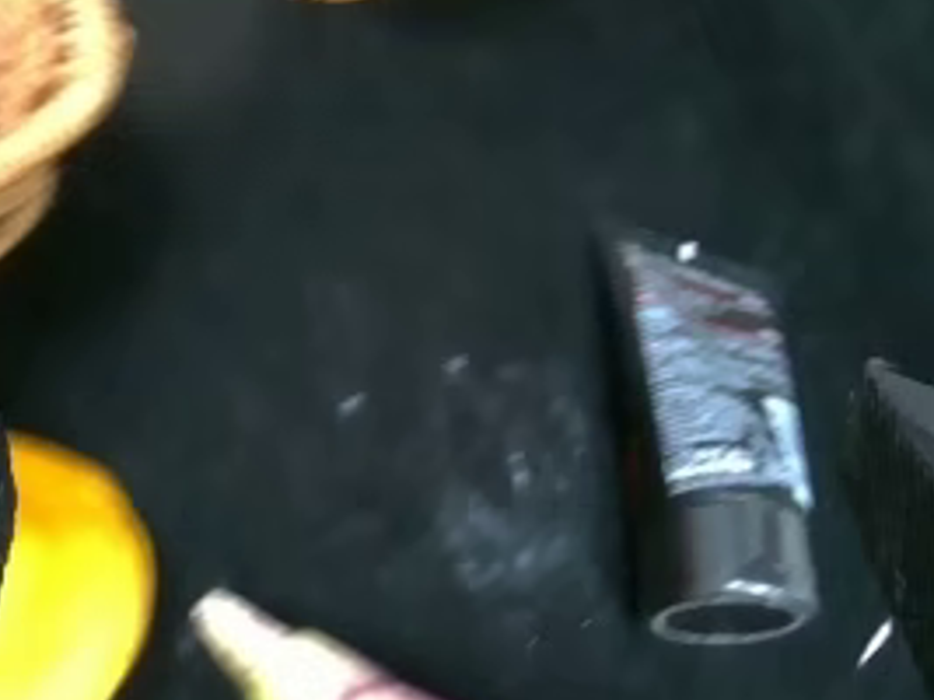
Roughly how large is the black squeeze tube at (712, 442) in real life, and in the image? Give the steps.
Actual span ≈ 13.0 cm
Endpoints: (691, 244), (733, 641)
Span in the image = √((733 - 691)² + (641 - 244)²) = 399 px
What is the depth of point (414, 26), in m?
0.343
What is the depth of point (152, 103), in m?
0.301
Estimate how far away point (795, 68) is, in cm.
41.3
